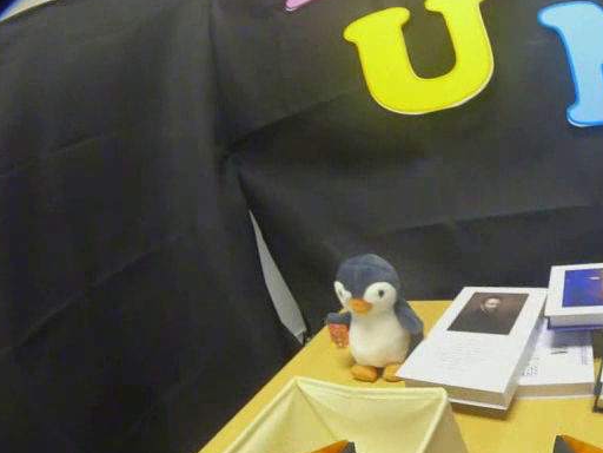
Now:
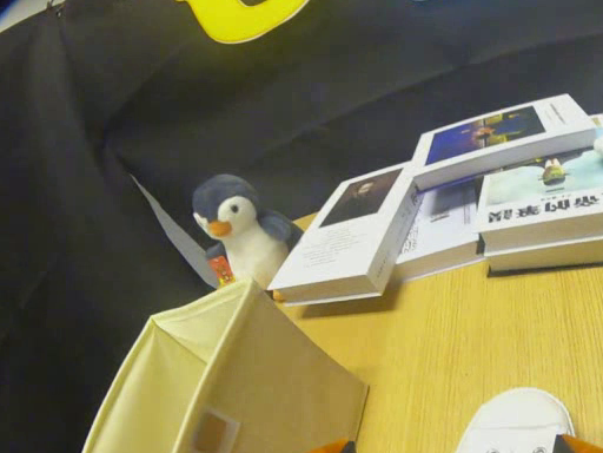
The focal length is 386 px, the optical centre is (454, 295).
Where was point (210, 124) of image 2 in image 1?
[346, 183]
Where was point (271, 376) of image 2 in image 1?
out of view
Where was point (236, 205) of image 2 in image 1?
[382, 291]
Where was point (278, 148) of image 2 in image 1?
[406, 228]
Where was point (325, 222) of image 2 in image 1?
[453, 326]
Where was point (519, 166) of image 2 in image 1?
out of view
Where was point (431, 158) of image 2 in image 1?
[566, 300]
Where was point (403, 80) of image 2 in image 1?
[543, 202]
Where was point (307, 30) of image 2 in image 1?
[468, 122]
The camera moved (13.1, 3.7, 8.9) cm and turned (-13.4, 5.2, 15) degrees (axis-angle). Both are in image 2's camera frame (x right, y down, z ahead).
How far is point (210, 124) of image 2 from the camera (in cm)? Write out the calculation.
In image 1: (346, 183)
Lens distortion: too large to triangulate
Depth ~ 69.2 cm
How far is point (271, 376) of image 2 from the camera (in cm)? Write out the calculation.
In image 1: out of view, so can't triangulate
Depth ~ 25.9 cm
